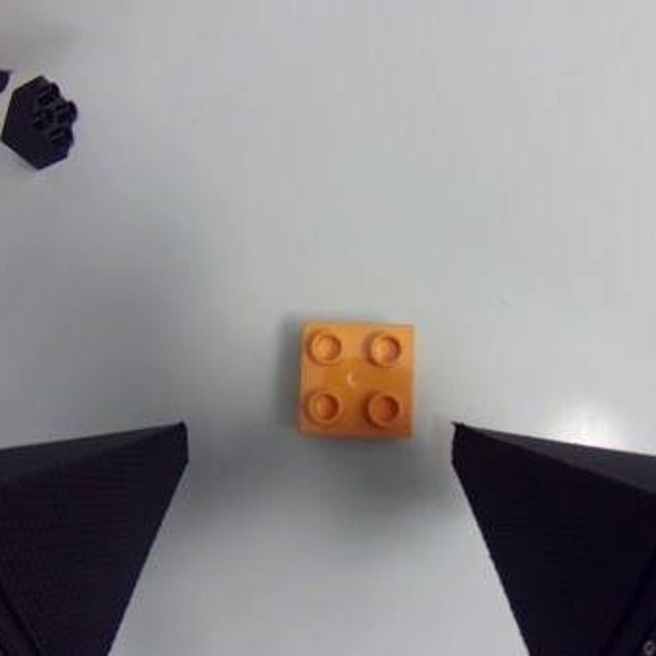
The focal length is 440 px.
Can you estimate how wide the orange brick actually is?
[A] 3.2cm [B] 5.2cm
A
